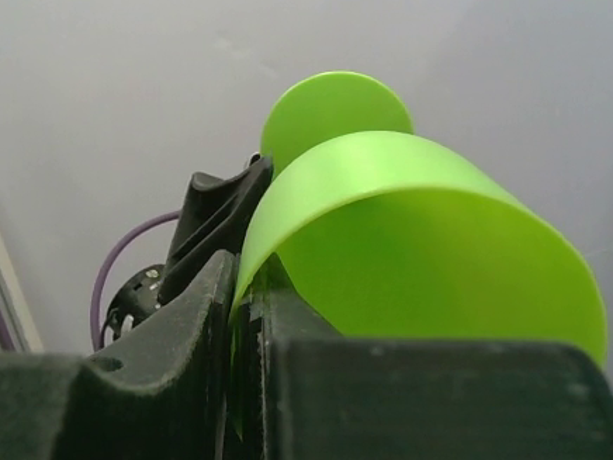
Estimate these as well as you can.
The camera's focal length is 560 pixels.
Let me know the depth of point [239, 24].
Approx. 67.7 cm.
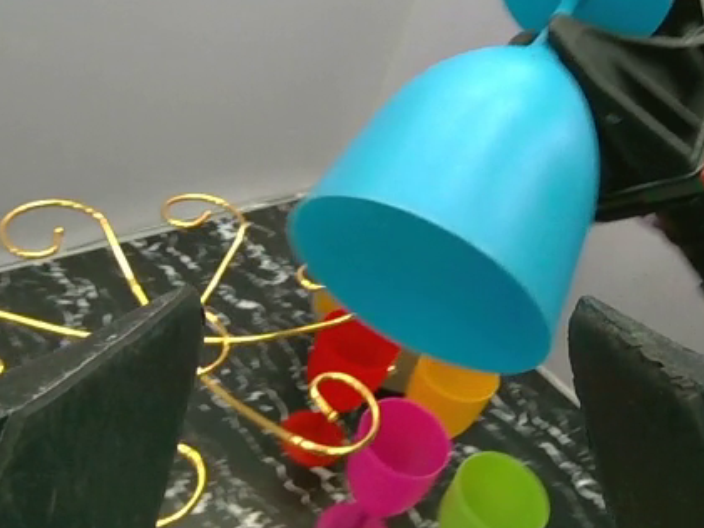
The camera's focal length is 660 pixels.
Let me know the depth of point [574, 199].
Approx. 18.6 cm.
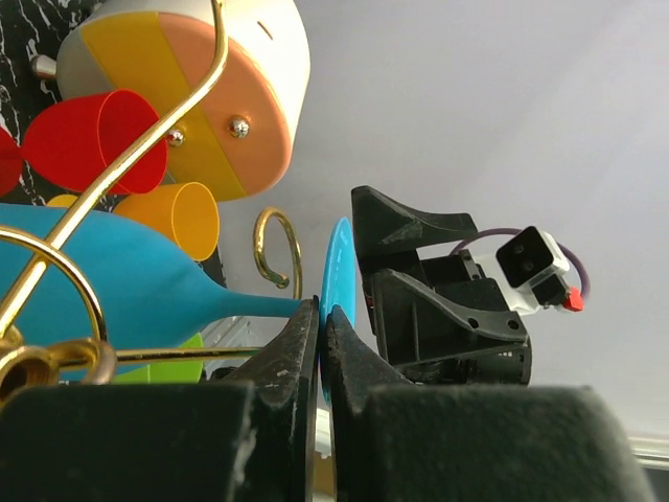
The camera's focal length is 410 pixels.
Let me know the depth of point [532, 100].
Approx. 59.9 cm.
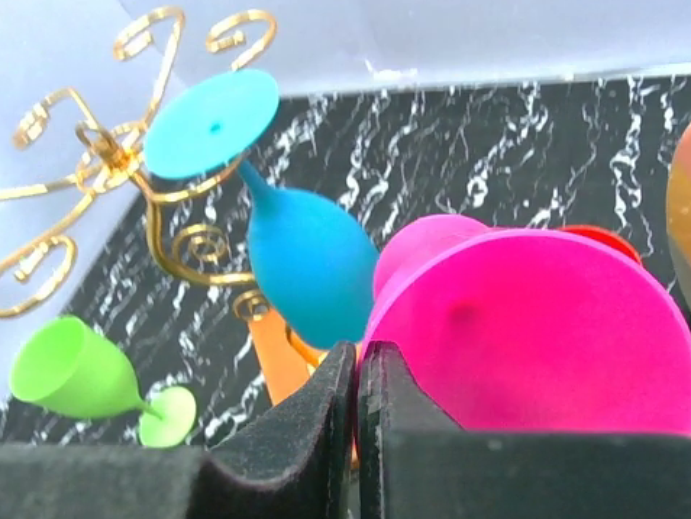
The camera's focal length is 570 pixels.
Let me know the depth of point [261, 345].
Approx. 62.4 cm.
